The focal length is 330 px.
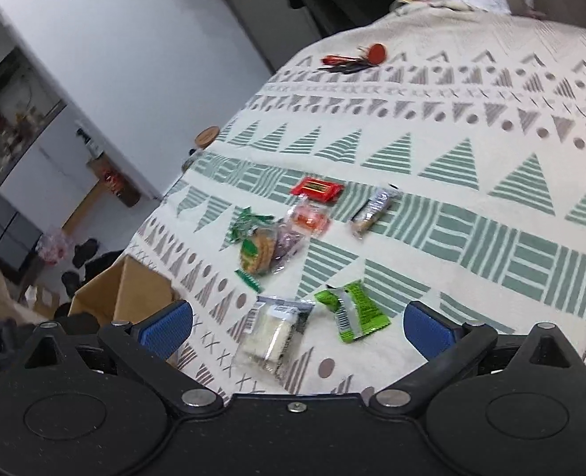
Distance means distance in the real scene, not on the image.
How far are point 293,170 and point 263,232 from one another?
0.142 metres

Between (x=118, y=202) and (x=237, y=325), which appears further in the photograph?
(x=118, y=202)

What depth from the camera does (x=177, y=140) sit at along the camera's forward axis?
1.505 m

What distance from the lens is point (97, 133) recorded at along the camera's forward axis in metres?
1.276

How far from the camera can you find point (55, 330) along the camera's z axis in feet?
0.244

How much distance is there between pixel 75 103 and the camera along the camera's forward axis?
3.649ft

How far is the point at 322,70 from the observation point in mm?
620

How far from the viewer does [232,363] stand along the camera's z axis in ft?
1.053

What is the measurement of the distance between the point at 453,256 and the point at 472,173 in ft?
0.329

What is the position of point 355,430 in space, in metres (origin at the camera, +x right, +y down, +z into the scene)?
(0.011, 0.034, 0.050)

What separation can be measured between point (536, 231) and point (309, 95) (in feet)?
1.547

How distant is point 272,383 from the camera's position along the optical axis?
0.281 meters

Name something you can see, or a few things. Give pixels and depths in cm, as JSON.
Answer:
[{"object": "lime-green packet", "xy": [352, 312], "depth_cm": 26.0}, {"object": "red bar", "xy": [318, 189], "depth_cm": 39.6}, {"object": "patterned bedspread", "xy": [465, 214], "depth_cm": 27.9}]

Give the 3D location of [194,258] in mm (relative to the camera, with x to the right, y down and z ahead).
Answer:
(-142, 30, 462)

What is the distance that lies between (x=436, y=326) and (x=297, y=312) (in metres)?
0.200

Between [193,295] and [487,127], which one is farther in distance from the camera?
[193,295]

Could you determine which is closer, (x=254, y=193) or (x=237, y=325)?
(x=237, y=325)

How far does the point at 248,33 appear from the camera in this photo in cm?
153.2
